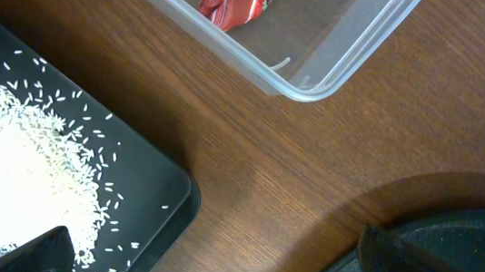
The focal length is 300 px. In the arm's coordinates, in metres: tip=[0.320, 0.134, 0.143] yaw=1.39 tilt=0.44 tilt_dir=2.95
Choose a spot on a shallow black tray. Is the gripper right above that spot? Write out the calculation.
Shallow black tray: at (157, 199)
Spot straight below the gripper: (215, 173)
Gap right in the image ≈ -0.049 m
Gap up in the image ≈ -0.021 m
Image right, in the arm's axes = (cos(yaw), sin(yaw)) = (cos(1.39), sin(1.39)) = (0.180, 0.984)
Image up, in the arm's axes = (-sin(yaw), cos(yaw)) = (-0.984, 0.180)
Move = gap right · image right + gap up · image up = -0.049 · (0.180, 0.984) + (-0.021) · (-0.984, 0.180) = (0.012, -0.052) m
New position = tip + move = (0.320, 0.134) + (0.012, -0.052) = (0.332, 0.082) m
Distance to move = √(0.012² + (-0.052)²) = 0.053 m
Lined up (within 0.02 m)? 0.053 ≥ 0.02, so no
